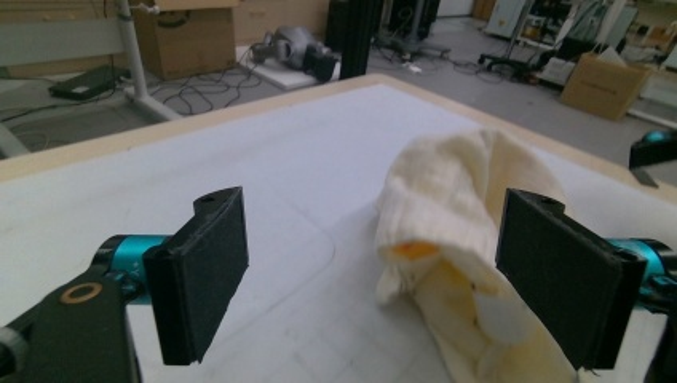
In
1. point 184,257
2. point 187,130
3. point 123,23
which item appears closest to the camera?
point 184,257

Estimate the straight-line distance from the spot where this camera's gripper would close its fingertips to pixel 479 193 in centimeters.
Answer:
13.2

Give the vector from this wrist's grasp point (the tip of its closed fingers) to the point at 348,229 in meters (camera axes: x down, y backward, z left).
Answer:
(0.023, -0.167, 0.001)

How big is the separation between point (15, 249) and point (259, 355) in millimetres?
178

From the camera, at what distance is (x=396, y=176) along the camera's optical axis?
0.220 meters

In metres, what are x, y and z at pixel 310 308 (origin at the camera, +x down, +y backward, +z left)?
(0.073, -0.216, 0.018)

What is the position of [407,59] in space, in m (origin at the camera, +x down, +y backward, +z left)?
(-1.163, -3.050, -0.609)

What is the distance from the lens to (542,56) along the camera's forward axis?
10.119 feet

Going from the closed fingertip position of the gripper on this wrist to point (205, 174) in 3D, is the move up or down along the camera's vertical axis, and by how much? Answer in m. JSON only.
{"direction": "up", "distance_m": 0.023}

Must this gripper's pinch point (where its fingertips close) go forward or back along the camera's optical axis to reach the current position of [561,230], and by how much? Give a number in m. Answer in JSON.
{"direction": "back", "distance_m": 0.038}

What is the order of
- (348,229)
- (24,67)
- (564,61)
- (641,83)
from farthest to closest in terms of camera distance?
1. (564,61)
2. (641,83)
3. (24,67)
4. (348,229)

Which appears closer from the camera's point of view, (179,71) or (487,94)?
(179,71)

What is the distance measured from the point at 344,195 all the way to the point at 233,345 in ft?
0.530

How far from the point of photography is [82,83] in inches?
72.04

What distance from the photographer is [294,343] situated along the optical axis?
19.7 cm

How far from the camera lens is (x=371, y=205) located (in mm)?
309

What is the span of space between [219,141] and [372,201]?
6.95 inches

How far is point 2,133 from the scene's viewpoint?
133.4 cm

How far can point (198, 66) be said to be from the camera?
87.81 inches

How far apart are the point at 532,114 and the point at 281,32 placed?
1.828 m

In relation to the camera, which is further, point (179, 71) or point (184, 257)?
point (179, 71)

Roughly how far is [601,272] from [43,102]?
2267 mm

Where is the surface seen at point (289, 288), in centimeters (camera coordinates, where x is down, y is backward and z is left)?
(6.3, -22.7, 3.2)

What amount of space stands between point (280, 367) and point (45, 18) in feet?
6.297

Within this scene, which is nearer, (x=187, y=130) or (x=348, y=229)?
(x=348, y=229)

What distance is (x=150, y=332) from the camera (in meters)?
0.191

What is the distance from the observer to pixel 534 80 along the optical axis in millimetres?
2987
